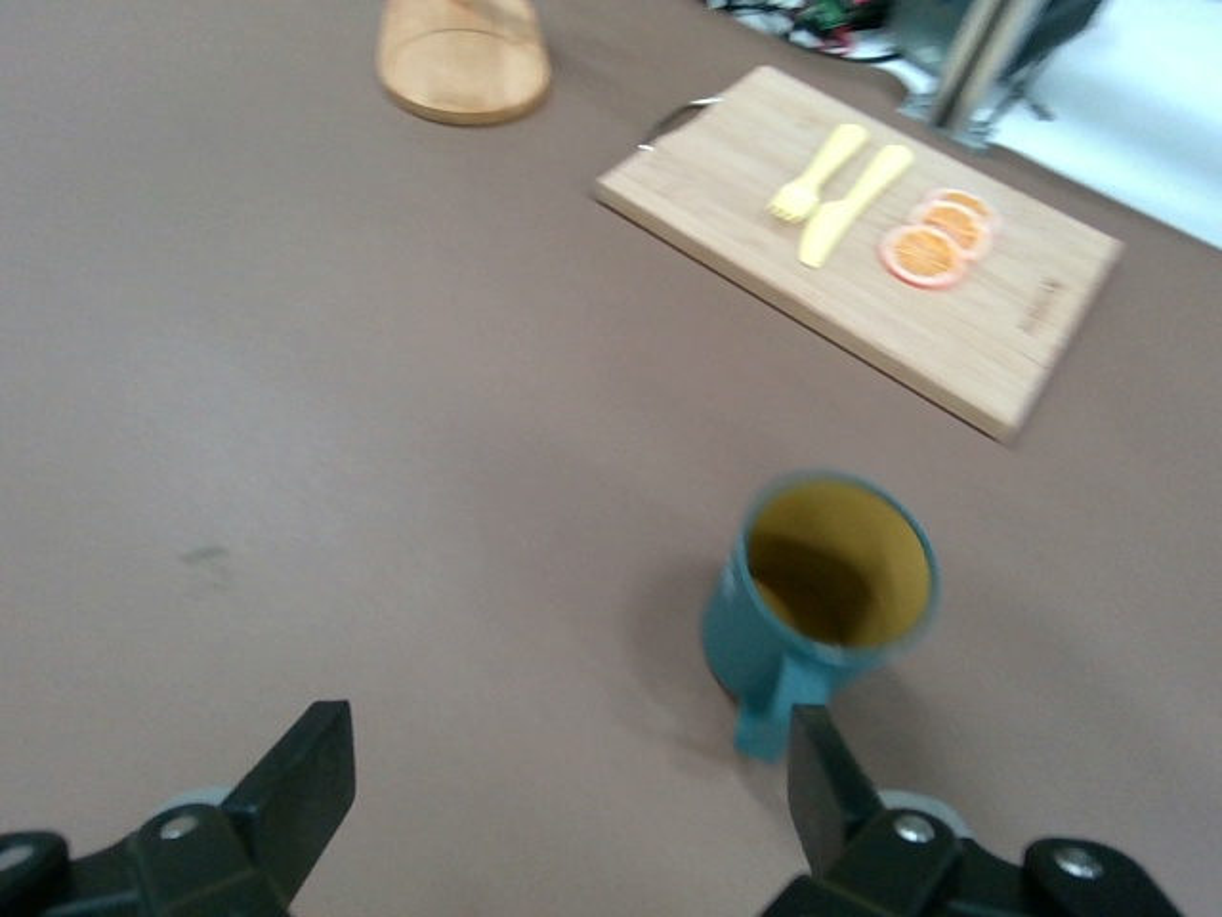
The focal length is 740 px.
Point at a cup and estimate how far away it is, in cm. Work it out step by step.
Pixel: (863, 606)
Edges: (714, 673), (904, 509)
Span in pixels = √((904 − 714)² + (673 − 509)²) = 251 px
Real span ≈ 11.7 cm
Depth = focal length × real span ÷ span in pixels = 740 × 11.7 ÷ 251 = 34.5 cm
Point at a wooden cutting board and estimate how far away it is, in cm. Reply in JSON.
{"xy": [978, 344], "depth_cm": 48.7}
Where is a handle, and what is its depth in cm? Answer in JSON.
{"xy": [846, 138], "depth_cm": 58.8}
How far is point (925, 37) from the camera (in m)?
0.71
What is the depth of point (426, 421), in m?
0.43
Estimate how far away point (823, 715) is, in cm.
14.1
